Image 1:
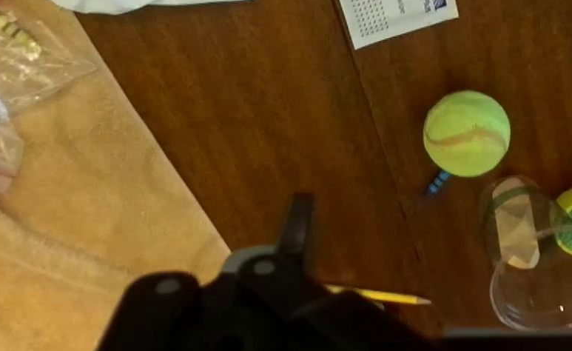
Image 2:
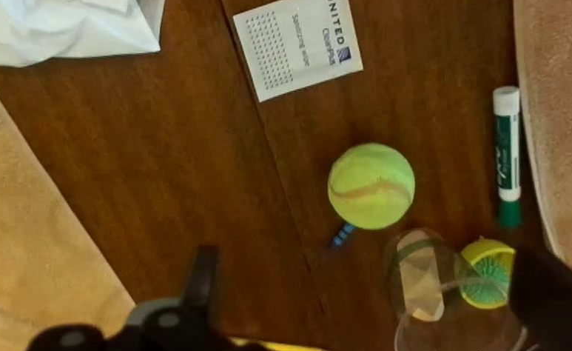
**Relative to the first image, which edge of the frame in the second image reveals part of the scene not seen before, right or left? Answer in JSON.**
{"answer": "right"}

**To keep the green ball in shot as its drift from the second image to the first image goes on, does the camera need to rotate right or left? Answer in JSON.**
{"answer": "right"}

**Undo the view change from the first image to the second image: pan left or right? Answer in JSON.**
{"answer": "left"}

